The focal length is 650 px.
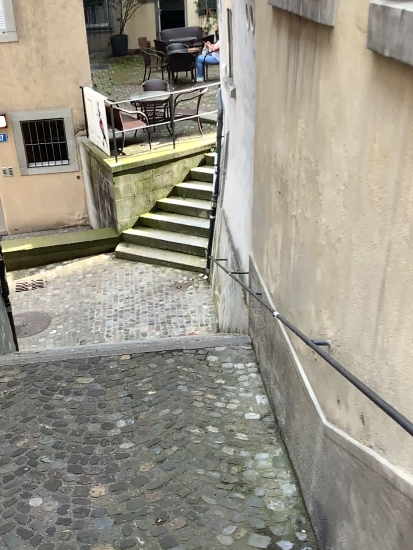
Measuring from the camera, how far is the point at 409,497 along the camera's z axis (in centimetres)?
210

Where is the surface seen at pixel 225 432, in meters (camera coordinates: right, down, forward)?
(0.13, 1.08, 4.40)

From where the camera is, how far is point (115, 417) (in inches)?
180

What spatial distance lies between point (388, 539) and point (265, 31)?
9.76 ft

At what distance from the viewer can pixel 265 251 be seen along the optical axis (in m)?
4.40

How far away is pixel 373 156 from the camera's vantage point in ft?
7.64

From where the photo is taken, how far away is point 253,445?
4278mm

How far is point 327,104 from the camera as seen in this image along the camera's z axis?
2884 mm

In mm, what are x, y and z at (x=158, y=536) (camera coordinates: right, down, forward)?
(-264, 1452, 3526)

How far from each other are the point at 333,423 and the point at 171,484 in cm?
135

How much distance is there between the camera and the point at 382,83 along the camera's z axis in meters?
2.20

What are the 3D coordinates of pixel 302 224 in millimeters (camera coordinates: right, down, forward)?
(503, -264, 3452)

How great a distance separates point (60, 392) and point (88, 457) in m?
0.80

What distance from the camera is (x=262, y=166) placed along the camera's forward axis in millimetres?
4315

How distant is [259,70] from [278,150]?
63 centimetres

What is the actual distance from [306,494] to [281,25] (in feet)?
8.60

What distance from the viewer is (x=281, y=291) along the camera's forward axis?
406 centimetres
